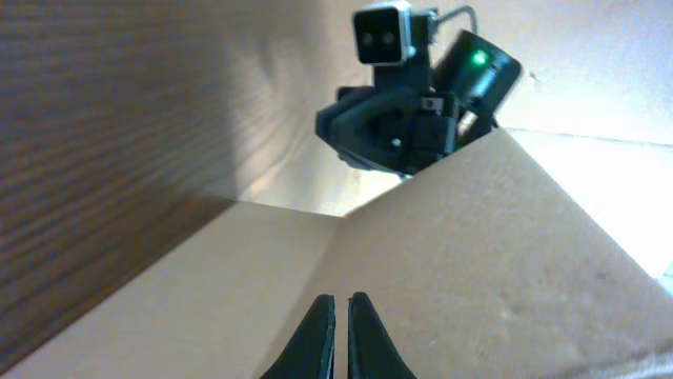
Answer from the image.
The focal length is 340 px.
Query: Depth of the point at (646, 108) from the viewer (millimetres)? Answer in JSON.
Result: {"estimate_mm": 714}
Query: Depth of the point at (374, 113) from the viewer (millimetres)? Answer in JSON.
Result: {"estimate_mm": 236}
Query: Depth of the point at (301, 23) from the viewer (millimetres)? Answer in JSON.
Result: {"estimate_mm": 399}
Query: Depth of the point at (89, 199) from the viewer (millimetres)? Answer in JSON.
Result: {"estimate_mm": 168}
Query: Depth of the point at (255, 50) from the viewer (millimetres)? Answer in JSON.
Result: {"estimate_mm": 306}
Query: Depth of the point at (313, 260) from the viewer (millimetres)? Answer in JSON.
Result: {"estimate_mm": 210}
